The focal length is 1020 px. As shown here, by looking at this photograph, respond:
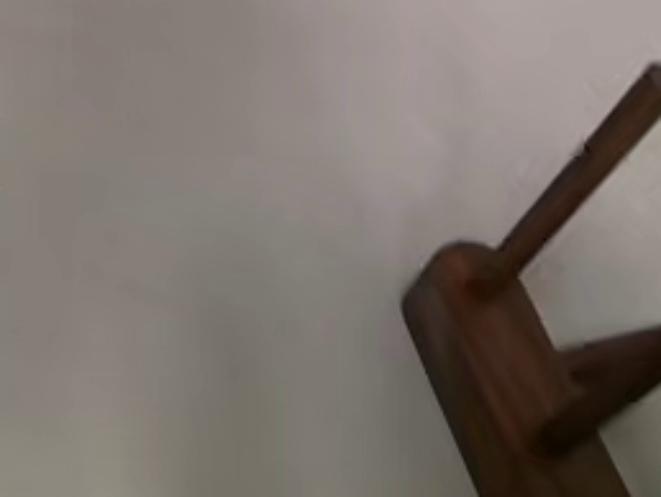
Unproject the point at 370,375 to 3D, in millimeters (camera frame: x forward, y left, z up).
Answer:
(244, -9, -29)

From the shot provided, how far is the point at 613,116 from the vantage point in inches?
8.32

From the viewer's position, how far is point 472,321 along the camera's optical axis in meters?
0.241

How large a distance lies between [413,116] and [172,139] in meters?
0.072

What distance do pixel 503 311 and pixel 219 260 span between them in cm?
6.8

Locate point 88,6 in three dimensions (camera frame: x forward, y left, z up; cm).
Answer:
(27.2, 6.7, 6.7)

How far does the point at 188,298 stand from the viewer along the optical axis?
0.776 ft

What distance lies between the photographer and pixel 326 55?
11.47 inches

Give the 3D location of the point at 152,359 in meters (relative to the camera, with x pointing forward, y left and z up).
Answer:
(0.225, 0.039, -0.024)

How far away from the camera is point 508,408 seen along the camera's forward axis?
23.3 cm

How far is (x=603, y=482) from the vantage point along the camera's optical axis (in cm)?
23.3

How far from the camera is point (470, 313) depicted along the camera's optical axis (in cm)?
24.1

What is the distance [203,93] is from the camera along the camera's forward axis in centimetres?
27.0

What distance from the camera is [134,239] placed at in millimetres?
239
